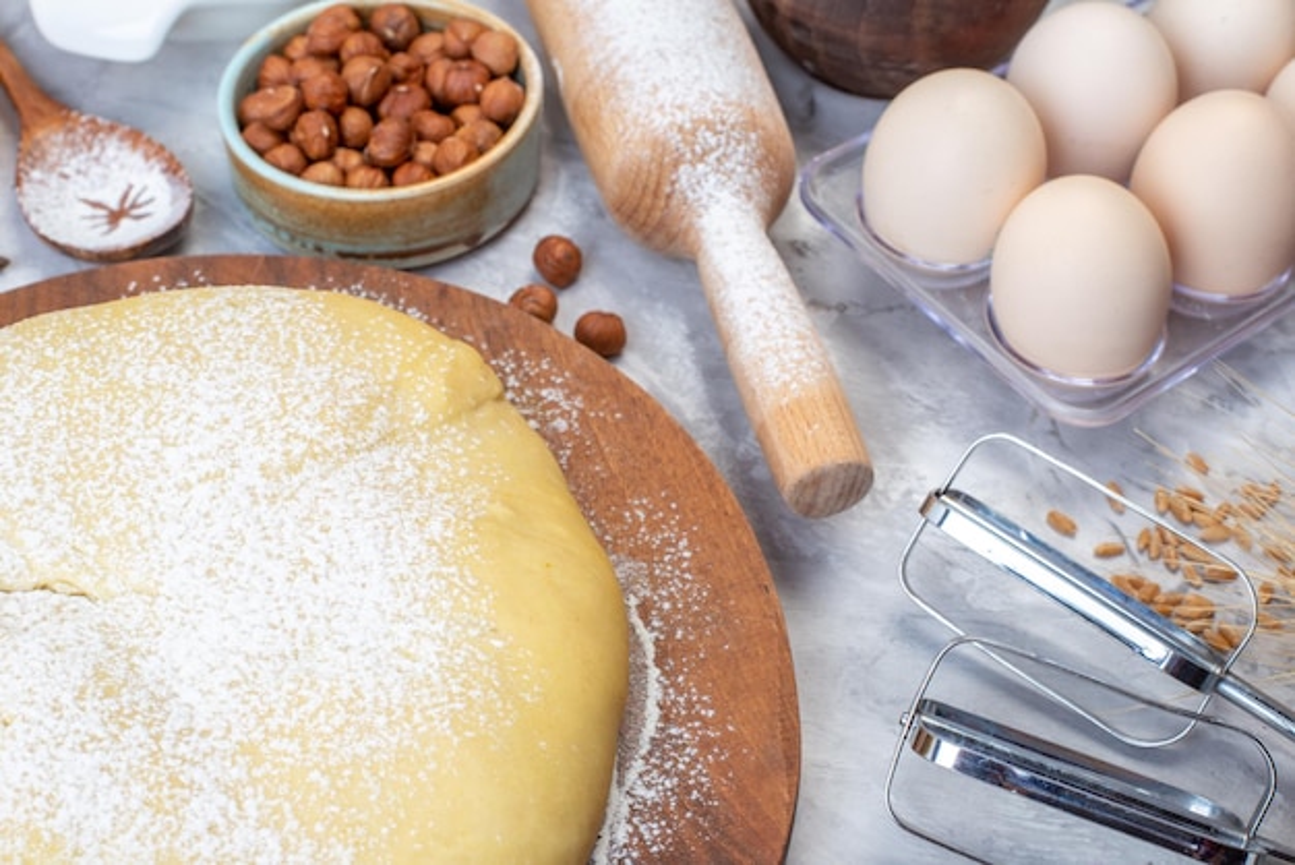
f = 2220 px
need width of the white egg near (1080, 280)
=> approx. 4.4 centimetres
